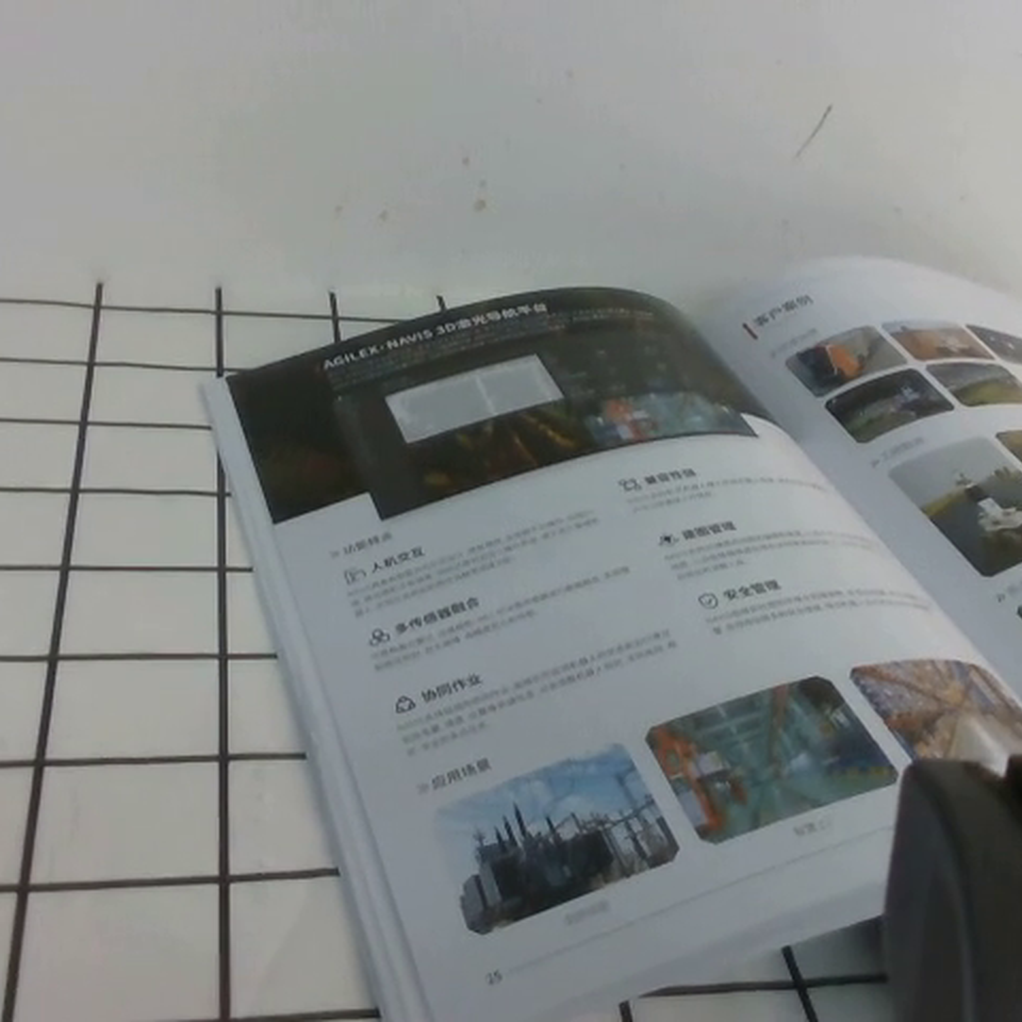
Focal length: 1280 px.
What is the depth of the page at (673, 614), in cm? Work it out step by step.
Physical span ≈ 19.5 cm
Edges: (305, 723), (887, 551)
Span in the image = sqrt((887 - 305)^2 + (723 - 551)^2) = 607 px
Distance = focal length * physical span / span in the image = 1280 * 19.5 / 607 = 41.1 cm
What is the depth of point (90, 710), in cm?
36.6
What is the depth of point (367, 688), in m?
0.377
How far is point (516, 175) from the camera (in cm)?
54.6
